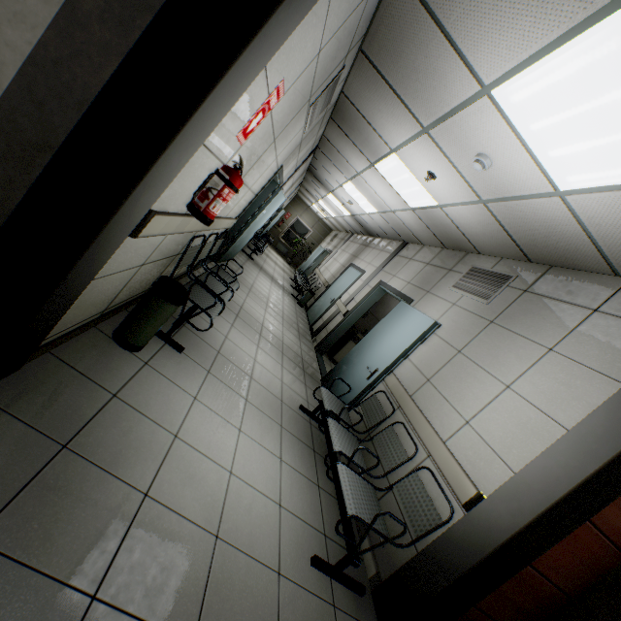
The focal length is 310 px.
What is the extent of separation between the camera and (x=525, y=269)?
3.70 metres

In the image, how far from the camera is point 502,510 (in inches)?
85.4

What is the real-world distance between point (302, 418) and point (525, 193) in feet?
11.1

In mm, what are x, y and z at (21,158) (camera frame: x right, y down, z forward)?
(-1170, -616, 1259)

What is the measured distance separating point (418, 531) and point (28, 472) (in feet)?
8.28

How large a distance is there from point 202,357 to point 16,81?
252cm

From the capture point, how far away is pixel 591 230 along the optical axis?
8.28 ft

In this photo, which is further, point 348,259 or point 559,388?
point 348,259

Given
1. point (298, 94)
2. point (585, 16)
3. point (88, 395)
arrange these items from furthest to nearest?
point (298, 94)
point (88, 395)
point (585, 16)

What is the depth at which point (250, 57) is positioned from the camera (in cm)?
128

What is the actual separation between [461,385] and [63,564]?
3.26 m

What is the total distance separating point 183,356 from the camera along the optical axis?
10.0ft

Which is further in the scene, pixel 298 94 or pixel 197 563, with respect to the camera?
pixel 298 94

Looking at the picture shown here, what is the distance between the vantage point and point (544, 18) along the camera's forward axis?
160 centimetres

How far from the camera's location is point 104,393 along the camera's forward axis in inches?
80.7

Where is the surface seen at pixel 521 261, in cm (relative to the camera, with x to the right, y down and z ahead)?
(262, -61, 385)

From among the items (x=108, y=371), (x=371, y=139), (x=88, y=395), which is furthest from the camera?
(x=371, y=139)

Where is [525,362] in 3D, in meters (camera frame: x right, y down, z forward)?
(1.98, 0.48, 2.86)

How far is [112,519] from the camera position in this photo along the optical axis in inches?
60.1

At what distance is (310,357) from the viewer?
6461mm

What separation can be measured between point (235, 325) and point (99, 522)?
3.31 metres

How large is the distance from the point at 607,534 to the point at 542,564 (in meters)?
0.48

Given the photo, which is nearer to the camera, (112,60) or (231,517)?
(112,60)
